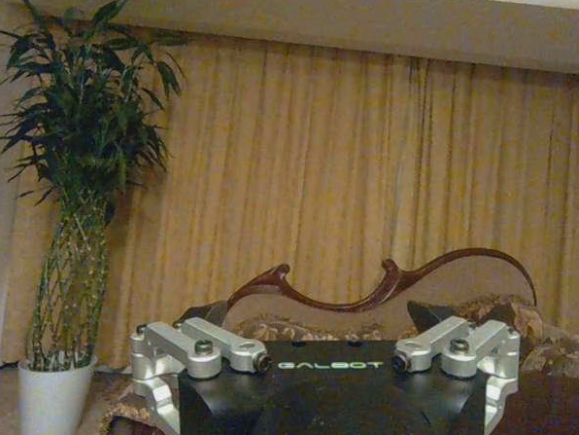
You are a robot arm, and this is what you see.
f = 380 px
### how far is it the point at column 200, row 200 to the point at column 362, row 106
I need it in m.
approx. 1.254 m

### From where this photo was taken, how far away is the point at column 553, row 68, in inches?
approx. 98.1 in

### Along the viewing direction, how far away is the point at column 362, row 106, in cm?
approx. 256.8 cm

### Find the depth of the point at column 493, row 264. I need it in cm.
approx. 198.7 cm

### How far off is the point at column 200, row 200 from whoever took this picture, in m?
approx. 2.542 m

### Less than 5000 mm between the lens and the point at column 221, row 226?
yes

